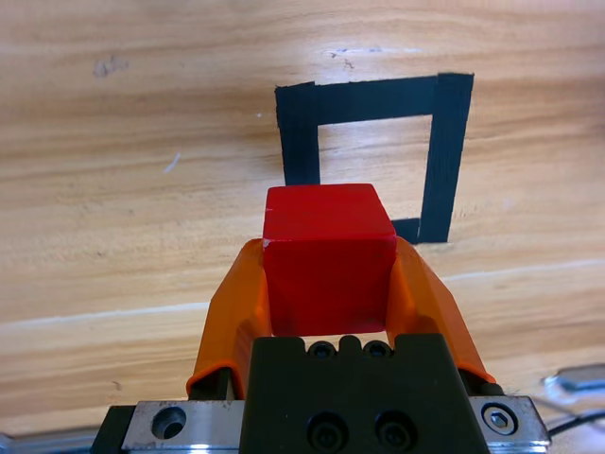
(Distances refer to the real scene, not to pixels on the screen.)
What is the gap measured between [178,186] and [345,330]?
0.13 metres

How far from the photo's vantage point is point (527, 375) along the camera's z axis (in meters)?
0.32

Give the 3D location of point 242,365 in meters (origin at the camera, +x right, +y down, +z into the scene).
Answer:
(-0.014, 0.033, 0.089)

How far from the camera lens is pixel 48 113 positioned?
18.0 cm

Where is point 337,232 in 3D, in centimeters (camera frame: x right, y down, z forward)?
(1.1, 0.1, 11.0)

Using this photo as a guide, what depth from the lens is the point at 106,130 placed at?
7.34 inches

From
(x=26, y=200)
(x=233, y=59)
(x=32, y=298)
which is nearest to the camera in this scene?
(x=233, y=59)

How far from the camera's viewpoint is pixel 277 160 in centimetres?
20.3

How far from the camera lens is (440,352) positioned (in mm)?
76

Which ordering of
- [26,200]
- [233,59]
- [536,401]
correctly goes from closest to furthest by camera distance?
1. [233,59]
2. [26,200]
3. [536,401]

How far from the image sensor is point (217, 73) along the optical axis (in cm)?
17.9

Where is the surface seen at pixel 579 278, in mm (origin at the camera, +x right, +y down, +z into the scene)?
(202, 35, 267)

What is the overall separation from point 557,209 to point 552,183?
0.067 feet

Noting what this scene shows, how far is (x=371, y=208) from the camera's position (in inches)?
4.79

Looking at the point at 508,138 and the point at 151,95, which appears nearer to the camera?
the point at 151,95

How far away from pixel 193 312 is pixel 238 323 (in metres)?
0.17

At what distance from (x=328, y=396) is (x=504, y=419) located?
3.7 cm

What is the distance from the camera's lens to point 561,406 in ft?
1.12

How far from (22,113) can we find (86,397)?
0.21 m

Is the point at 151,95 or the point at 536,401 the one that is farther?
the point at 536,401

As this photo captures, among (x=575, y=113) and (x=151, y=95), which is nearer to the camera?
(x=151, y=95)

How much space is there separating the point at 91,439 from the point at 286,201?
283 millimetres

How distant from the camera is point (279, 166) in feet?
0.67
